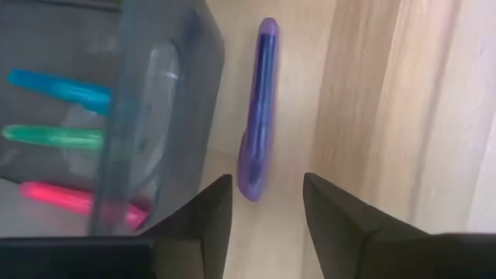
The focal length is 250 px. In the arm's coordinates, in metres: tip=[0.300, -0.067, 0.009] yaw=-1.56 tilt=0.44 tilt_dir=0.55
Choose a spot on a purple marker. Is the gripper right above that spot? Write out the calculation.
Purple marker: pixel (253, 161)
Spot straight below the gripper: (276, 177)
Gap right in the picture ≈ -0.011 m
Gap up in the picture ≈ 0.008 m
Picture right, in the arm's axes = (cos(yaw), sin(yaw)) = (cos(-1.56), sin(-1.56)) = (0.011, -1.000)
Picture up, in the arm's axes = (-sin(yaw), cos(yaw)) = (1.000, 0.011)
Move = gap right * picture right + gap up * picture up = -0.011 * (0.011, -1.000) + 0.008 * (1.000, 0.011) = (0.008, 0.011) m
New position = tip + move = (0.300, -0.067) + (0.008, 0.011) = (0.308, -0.056) m
Distance to move = sqrt(0.008^2 + 0.011^2) = 0.014 m
Lined up (within 0.02 m)? 0.014 < 0.02, so yes
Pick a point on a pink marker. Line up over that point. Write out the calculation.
Pink marker: pixel (73, 200)
Spot straight below the gripper: (276, 177)
Gap right in the picture ≈ -0.114 m
Gap up in the picture ≈ -0.016 m
Picture right, in the arm's axes = (cos(yaw), sin(yaw)) = (cos(-1.56), sin(-1.56)) = (0.011, -1.000)
Picture up, in the arm's axes = (-sin(yaw), cos(yaw)) = (1.000, 0.011)
Move = gap right * picture right + gap up * picture up = -0.114 * (0.011, -1.000) + (-0.016) * (1.000, 0.011) = (-0.017, 0.114) m
New position = tip + move = (0.300, -0.067) + (-0.017, 0.114) = (0.283, 0.047) m
Distance to move = sqrt((-0.017)^2 + 0.114^2) = 0.115 m
Lined up already (within 0.02 m)? 0.115 >= 0.02, so no
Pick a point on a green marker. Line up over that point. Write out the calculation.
Green marker: pixel (63, 138)
Spot straight below the gripper: (276, 177)
Gap right in the picture ≈ -0.119 m
Gap up in the picture ≈ 0.019 m
Picture right, in the arm's axes = (cos(yaw), sin(yaw)) = (cos(-1.56), sin(-1.56)) = (0.011, -1.000)
Picture up, in the arm's axes = (-sin(yaw), cos(yaw)) = (1.000, 0.011)
Move = gap right * picture right + gap up * picture up = -0.119 * (0.011, -1.000) + 0.019 * (1.000, 0.011) = (0.018, 0.119) m
New position = tip + move = (0.300, -0.067) + (0.018, 0.119) = (0.318, 0.052) m
Distance to move = sqrt(0.018^2 + 0.119^2) = 0.120 m
Lined up already (within 0.02 m)? 0.120 >= 0.02, so no
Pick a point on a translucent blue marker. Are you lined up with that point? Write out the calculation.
Translucent blue marker: pixel (87, 94)
Spot straight below the gripper: (276, 177)
Gap right in the picture ≈ -0.098 m
Gap up in the picture ≈ 0.043 m
Picture right, in the arm's axes = (cos(yaw), sin(yaw)) = (cos(-1.56), sin(-1.56)) = (0.011, -1.000)
Picture up, in the arm's axes = (-sin(yaw), cos(yaw)) = (1.000, 0.011)
Move = gap right * picture right + gap up * picture up = -0.098 * (0.011, -1.000) + 0.043 * (1.000, 0.011) = (0.042, 0.098) m
New position = tip + move = (0.300, -0.067) + (0.042, 0.098) = (0.342, 0.031) m
Distance to move = sqrt(0.042^2 + 0.098^2) = 0.107 m
Lined up (within 0.02 m)? 0.107 >= 0.02, so no
